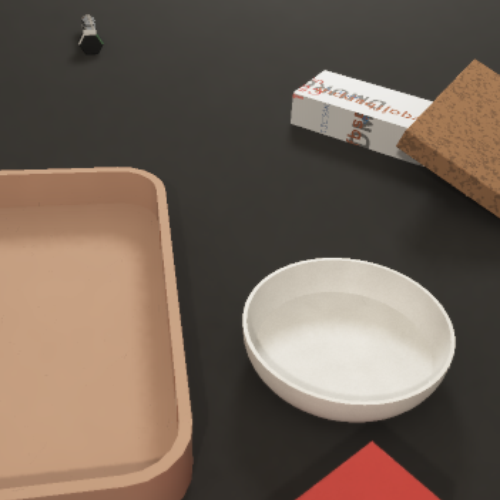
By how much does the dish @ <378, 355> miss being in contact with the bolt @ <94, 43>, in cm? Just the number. 29.3
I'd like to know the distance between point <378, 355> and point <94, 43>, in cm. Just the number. 34.5
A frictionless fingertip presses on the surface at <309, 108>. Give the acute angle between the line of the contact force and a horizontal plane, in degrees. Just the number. 0
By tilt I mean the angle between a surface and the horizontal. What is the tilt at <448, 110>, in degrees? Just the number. 19
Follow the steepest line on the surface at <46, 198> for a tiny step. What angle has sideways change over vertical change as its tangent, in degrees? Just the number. 2
